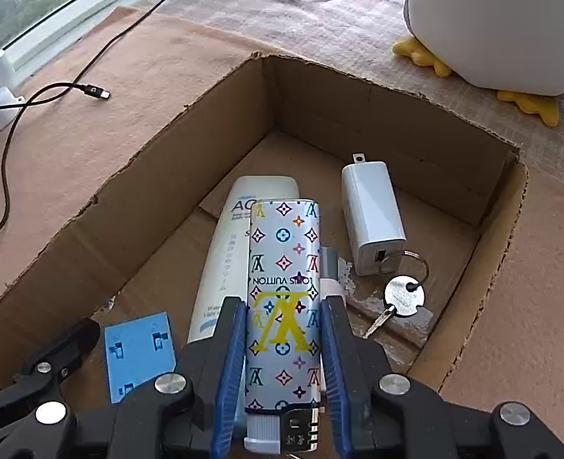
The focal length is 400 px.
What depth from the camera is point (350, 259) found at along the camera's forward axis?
21.1cm

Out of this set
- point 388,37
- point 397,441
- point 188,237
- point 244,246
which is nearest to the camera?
point 397,441

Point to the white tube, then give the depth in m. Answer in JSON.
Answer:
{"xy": [226, 248], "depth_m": 0.186}

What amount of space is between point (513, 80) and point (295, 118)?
6.84 inches

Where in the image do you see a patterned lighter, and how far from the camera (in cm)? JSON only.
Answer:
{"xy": [283, 306], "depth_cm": 11.7}

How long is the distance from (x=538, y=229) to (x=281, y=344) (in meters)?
0.190

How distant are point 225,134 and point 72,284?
0.123m

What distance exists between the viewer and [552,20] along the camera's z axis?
0.658 feet

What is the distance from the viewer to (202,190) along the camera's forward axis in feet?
0.789

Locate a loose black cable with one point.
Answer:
[4, 159]

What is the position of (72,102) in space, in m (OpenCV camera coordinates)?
(-0.200, -0.119, 0.328)

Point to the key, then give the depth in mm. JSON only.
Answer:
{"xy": [402, 297], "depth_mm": 186}

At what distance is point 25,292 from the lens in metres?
0.164

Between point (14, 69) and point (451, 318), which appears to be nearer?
point (451, 318)

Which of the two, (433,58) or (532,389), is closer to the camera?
(532,389)

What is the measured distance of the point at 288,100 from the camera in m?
0.242

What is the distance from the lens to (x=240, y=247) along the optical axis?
18.5cm

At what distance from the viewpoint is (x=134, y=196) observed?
7.83 inches

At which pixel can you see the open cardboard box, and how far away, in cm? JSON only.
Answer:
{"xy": [505, 223], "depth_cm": 15.4}

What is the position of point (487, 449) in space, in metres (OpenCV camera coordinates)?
(0.042, 0.046, 0.065)

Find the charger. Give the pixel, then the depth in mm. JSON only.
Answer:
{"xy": [373, 219], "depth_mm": 178}

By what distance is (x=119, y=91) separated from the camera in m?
0.323

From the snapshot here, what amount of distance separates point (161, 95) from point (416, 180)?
0.218 metres
